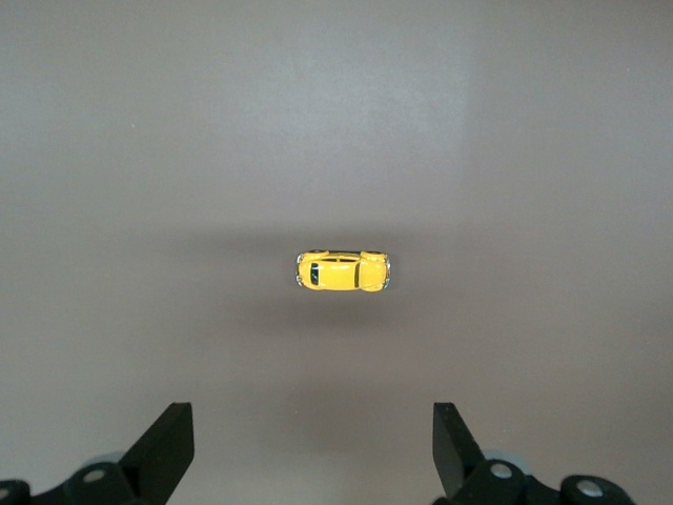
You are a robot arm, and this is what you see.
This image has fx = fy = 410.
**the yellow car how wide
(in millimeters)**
46 millimeters.

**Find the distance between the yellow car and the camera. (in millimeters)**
474 millimeters.

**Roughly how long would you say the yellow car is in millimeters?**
111 millimeters.

